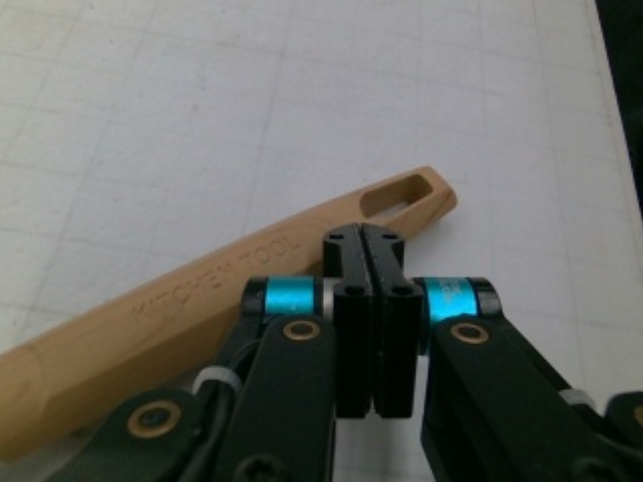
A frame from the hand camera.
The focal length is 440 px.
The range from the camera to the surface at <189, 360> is 3.5 in.
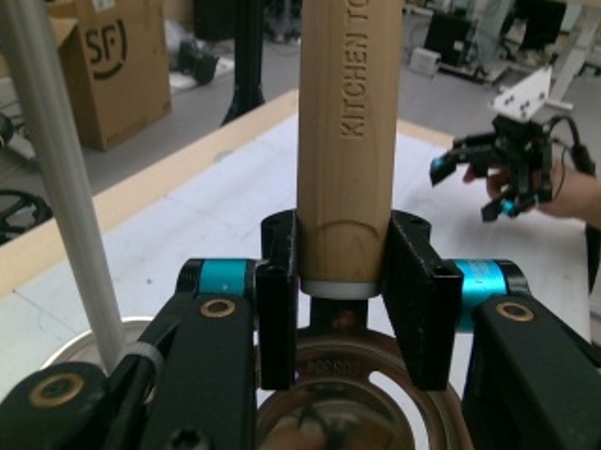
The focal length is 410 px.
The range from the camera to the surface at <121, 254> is 17.1 in.
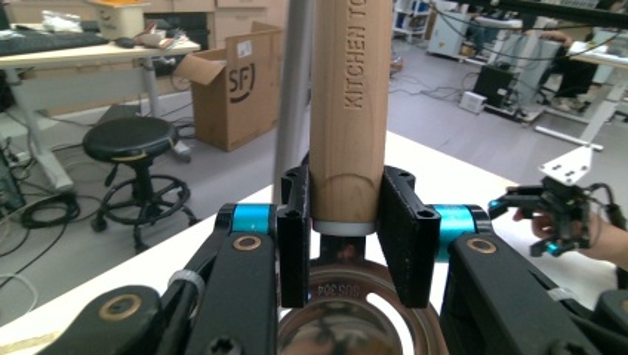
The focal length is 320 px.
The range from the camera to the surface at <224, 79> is 69.0 in.
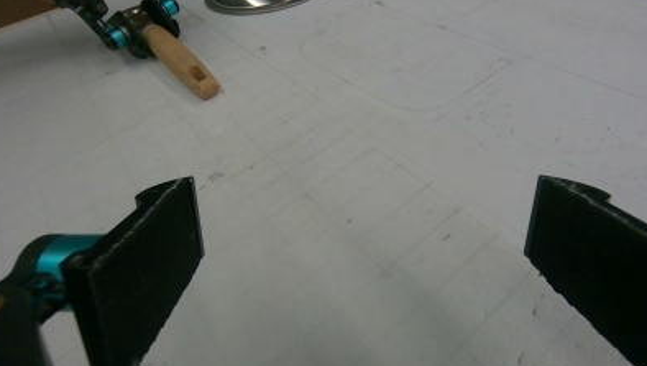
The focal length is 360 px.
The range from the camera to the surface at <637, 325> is 2.5 in.
